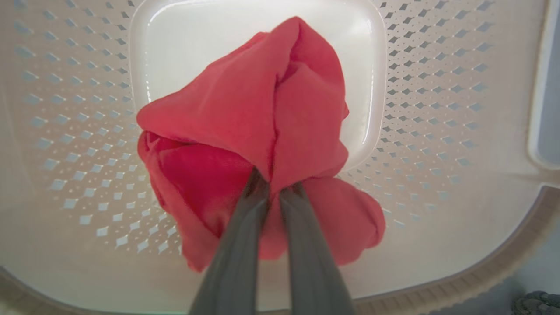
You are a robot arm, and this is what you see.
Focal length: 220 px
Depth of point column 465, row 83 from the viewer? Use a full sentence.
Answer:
Relative to the camera, point column 465, row 83 sits at a depth of 15.8 cm.
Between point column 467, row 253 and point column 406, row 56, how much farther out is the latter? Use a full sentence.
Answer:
Behind point column 467, row 253, at a greater camera distance, sits point column 406, row 56, by 8.4 cm.
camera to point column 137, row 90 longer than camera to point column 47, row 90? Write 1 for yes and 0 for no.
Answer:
1
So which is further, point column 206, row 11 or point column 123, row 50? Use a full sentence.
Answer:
Between point column 206, row 11 and point column 123, row 50, the more distant from the lens is point column 206, row 11.
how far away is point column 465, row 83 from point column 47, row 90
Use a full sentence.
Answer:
Going straight from point column 47, row 90 to point column 465, row 83 covers 27.9 cm.
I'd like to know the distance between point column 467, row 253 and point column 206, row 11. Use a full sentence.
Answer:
Taking depth into account, point column 467, row 253 and point column 206, row 11 are 28.6 cm apart.
